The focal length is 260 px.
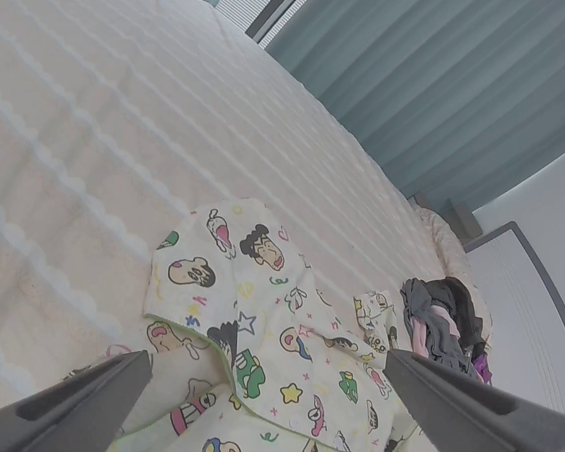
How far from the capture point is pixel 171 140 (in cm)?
33.5

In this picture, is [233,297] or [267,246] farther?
[267,246]

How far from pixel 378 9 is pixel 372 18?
0.204 feet

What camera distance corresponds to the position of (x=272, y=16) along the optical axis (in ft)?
4.009

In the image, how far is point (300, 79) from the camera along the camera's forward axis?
4.428ft

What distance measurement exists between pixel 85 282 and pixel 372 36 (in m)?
1.545

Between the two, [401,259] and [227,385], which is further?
[401,259]

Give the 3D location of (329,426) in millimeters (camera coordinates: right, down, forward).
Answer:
(59, 237, 257)

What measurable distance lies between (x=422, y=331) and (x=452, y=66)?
4.506 ft

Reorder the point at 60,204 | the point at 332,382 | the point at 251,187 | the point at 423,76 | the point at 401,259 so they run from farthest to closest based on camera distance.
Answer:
the point at 423,76
the point at 401,259
the point at 251,187
the point at 332,382
the point at 60,204

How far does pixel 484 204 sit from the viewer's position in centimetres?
156.4

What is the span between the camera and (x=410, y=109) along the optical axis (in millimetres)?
1311

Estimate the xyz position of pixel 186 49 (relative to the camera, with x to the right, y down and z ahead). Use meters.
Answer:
(-0.226, -0.426, 0.522)

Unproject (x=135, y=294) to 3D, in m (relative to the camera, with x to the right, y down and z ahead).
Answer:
(-0.129, 0.060, 0.202)

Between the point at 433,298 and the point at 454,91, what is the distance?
1216mm

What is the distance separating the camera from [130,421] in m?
0.139

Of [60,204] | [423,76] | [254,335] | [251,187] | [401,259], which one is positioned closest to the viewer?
[60,204]

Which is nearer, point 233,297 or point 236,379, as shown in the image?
point 236,379

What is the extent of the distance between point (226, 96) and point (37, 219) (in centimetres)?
45.5

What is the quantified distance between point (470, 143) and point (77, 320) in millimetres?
1851

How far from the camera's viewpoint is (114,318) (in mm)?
179

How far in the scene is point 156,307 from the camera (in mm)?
198

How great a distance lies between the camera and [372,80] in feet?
4.148
